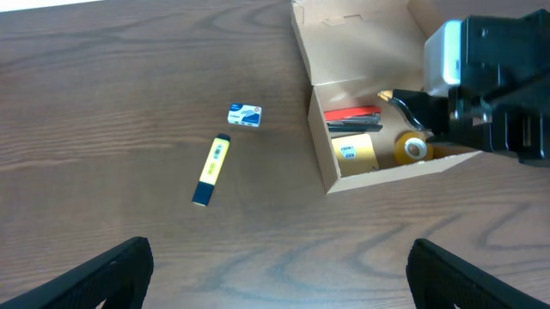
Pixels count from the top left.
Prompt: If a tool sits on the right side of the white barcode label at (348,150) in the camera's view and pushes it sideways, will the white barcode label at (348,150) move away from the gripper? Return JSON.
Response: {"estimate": "no"}

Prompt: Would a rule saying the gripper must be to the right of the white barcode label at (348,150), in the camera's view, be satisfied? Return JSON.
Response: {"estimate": "no"}

